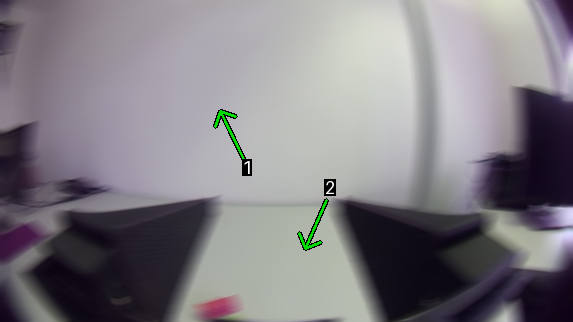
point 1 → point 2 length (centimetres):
60
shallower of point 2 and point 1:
point 2
